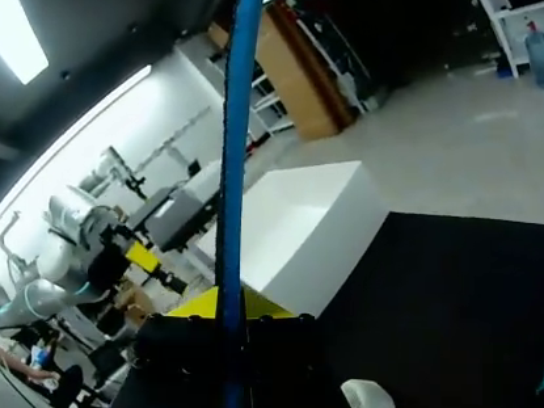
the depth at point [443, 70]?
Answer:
2.590 metres.
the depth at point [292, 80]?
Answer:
3.252 metres.
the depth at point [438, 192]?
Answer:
1.545 metres.
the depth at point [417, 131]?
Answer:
2.165 metres.
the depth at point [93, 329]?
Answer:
1.676 metres.
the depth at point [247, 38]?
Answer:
0.072 metres.
